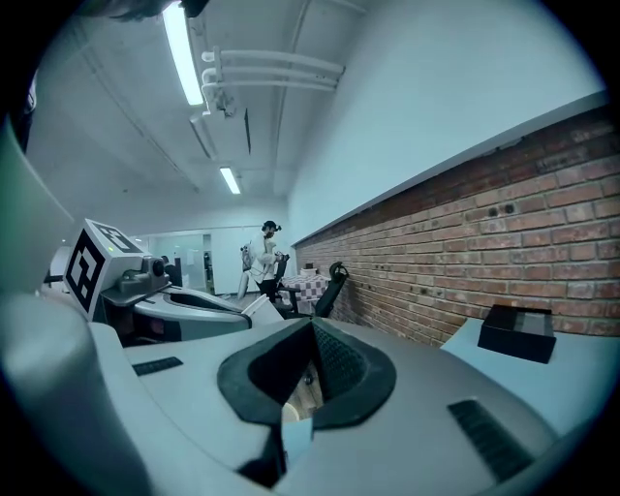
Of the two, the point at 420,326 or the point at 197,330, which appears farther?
the point at 420,326

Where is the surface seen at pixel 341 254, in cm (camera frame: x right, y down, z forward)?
(32.2, 9.1, 162.5)

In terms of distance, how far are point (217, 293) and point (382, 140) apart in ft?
16.416

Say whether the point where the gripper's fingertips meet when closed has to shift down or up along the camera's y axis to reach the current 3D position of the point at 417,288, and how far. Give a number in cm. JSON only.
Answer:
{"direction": "down", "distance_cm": 18.9}

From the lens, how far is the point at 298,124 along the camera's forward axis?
189.9 centimetres

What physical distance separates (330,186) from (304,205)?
44.12 inches

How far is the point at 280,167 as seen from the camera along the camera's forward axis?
306.0 centimetres

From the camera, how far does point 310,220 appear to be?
7.296 feet

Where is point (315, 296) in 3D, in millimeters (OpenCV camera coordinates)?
(32, 657, 1833)

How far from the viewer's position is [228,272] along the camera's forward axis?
13.002ft

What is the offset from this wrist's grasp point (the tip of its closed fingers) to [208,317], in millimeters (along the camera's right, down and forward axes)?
(-78, 5, -8)

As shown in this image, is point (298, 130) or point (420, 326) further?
point (298, 130)

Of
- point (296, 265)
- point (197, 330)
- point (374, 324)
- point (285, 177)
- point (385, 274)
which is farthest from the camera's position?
point (296, 265)

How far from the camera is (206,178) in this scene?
10.518ft

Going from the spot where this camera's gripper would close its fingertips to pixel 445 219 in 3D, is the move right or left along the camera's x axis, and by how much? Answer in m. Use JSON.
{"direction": "right", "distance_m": 0.639}

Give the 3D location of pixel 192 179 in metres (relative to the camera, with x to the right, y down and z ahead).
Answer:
(-3.243, -1.793, 3.071)

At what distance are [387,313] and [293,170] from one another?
341.1cm

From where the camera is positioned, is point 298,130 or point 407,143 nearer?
point 407,143

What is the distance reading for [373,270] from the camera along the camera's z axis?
3.635 ft

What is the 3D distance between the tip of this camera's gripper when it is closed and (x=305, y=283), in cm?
175.7

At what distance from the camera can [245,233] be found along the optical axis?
13.746ft

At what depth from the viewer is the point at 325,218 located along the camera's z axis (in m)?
1.640

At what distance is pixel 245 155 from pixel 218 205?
2.591m

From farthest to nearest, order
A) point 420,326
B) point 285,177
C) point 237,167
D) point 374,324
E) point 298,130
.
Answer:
point 285,177
point 237,167
point 298,130
point 374,324
point 420,326

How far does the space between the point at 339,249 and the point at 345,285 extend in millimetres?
411

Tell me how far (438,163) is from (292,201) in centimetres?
348.3

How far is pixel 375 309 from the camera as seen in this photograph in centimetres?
108.4
